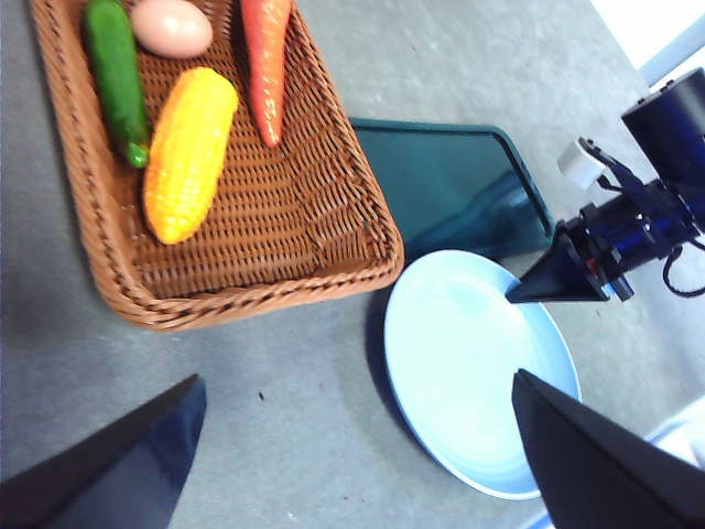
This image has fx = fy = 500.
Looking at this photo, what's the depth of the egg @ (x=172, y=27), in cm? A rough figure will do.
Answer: 37
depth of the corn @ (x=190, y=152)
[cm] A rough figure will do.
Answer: 31
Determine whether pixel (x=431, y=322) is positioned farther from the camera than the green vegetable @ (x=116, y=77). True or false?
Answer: true
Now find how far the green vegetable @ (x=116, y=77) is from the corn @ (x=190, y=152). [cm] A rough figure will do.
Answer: 8
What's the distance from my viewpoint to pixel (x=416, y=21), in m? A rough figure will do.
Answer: 0.65
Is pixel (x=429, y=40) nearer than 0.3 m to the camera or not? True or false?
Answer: false
